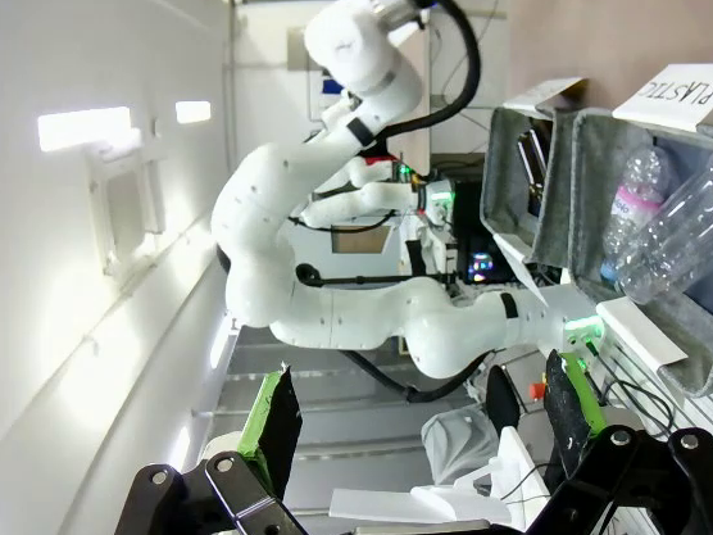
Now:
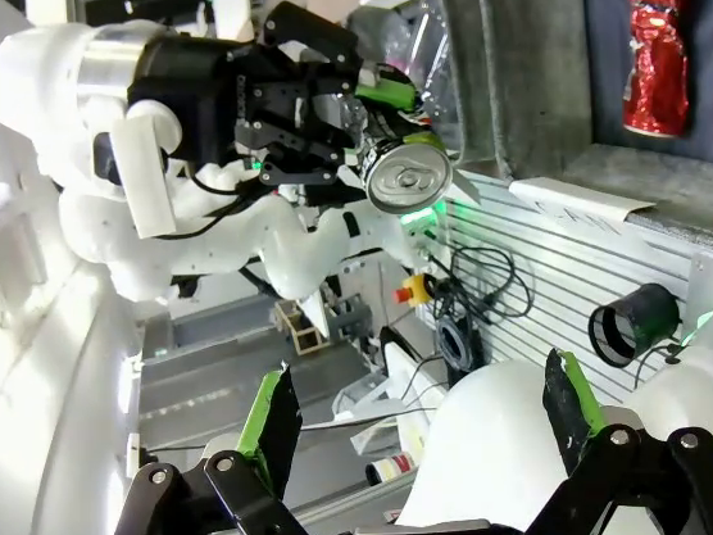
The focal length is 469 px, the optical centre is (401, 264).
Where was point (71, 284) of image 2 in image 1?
[187, 236]
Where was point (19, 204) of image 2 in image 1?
[149, 151]
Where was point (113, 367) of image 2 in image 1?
[213, 321]
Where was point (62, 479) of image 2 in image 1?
[130, 429]
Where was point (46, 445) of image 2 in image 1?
[123, 396]
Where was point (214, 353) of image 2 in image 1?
hidden
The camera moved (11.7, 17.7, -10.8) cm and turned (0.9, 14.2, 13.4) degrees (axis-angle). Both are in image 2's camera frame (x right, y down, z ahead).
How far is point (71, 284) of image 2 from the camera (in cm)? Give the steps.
Match in image 1: (187, 236)
Lens distortion: too large to triangulate
Depth ≈ 330.8 cm
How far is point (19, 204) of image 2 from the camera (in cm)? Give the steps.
Match in image 1: (149, 151)
Lens distortion: too large to triangulate
Depth ≈ 256.0 cm
